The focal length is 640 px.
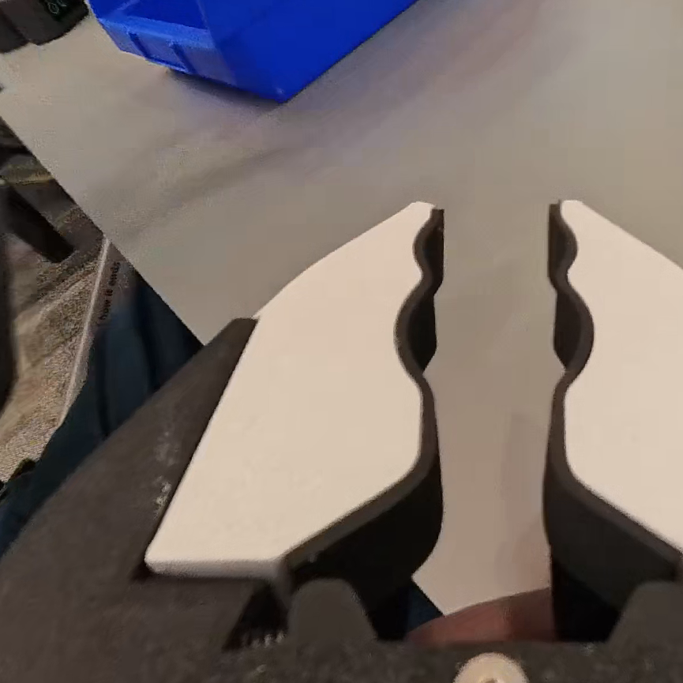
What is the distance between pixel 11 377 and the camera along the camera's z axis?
382 millimetres

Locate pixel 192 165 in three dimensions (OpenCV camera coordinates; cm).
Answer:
(-8.2, -10.6, 39.5)

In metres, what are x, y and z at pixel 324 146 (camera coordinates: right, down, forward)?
(-0.006, -0.105, 0.338)

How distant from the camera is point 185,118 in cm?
44.8

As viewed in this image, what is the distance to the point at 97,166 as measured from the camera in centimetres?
45.8

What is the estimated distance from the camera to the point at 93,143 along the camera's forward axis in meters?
0.492

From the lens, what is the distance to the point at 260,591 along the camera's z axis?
69mm

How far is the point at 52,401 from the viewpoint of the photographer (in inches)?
65.63

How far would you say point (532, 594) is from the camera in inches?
6.10

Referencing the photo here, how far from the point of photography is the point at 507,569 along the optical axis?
0.530ft

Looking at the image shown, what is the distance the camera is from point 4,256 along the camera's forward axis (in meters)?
0.379

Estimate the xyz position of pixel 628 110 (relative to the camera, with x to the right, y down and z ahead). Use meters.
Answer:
(0.121, -0.099, 0.240)
